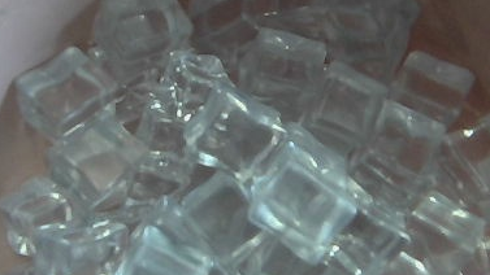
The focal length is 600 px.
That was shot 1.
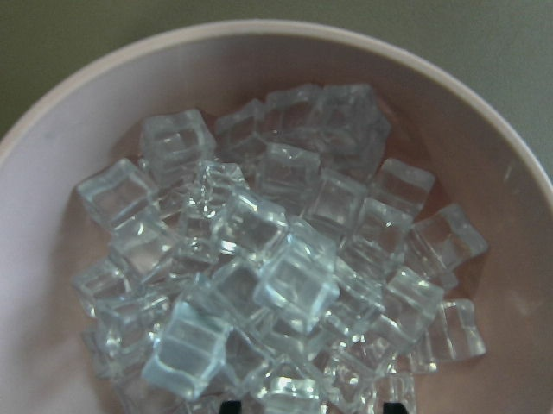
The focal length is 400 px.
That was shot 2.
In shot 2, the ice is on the left.
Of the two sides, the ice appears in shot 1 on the left.
